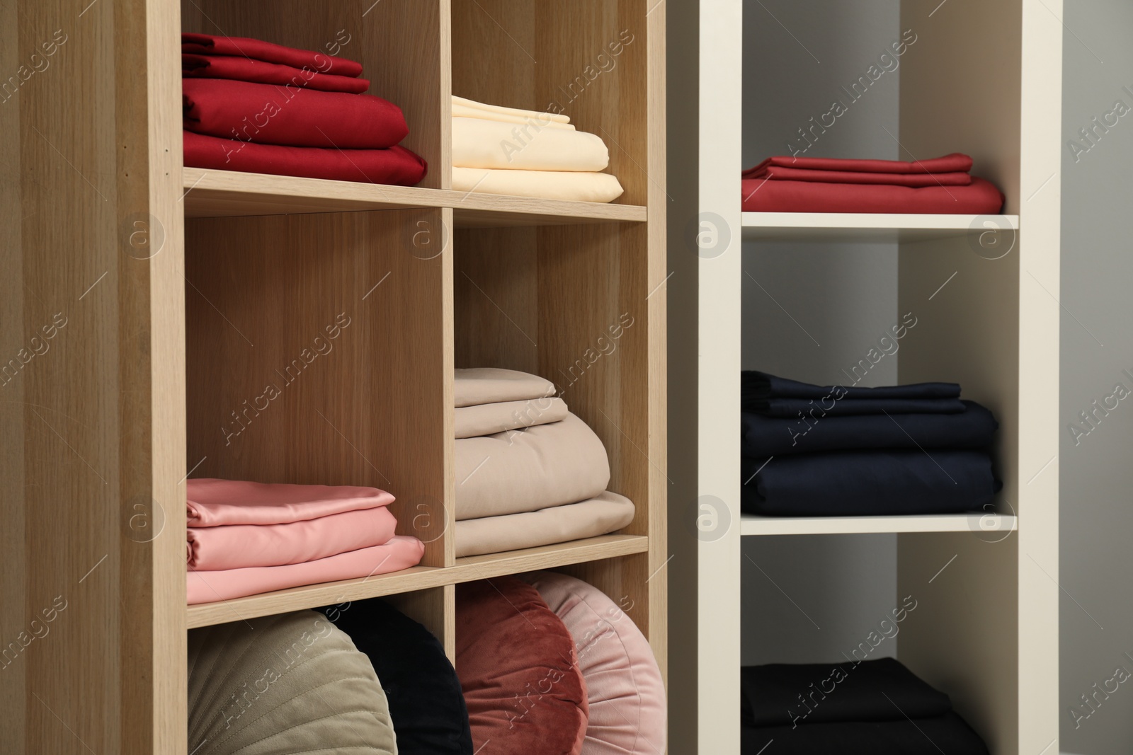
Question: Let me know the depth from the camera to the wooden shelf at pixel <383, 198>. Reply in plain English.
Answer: Seen from the camera, the wooden shelf at pixel <383, 198> lies at a depth of 187.7 cm.

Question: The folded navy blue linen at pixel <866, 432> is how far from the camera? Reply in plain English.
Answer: Relative to the camera, the folded navy blue linen at pixel <866, 432> sits at a depth of 223.5 cm.

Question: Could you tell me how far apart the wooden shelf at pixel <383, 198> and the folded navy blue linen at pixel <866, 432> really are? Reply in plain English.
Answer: A string stretched from the wooden shelf at pixel <383, 198> to the folded navy blue linen at pixel <866, 432> would measure 76.3 cm.

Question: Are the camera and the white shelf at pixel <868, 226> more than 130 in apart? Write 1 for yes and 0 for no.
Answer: 0

